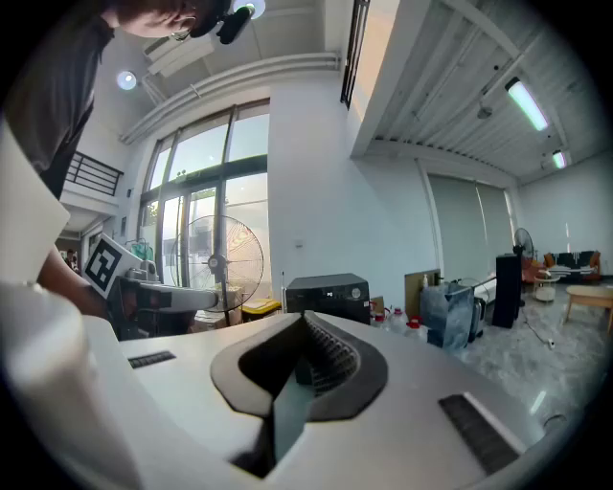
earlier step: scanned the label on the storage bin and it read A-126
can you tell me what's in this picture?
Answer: it's a fisheye view over a gripper's dark jaws into a bright white room with tall windows, a standing fan, a black boxy appliance, some clutter on a shiny grey floor, and a person leaning in at the upper left.
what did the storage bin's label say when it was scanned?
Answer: A-126
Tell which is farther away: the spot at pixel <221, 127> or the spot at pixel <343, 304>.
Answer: the spot at pixel <221, 127>
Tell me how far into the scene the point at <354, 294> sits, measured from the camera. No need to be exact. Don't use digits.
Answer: ninety-five centimetres
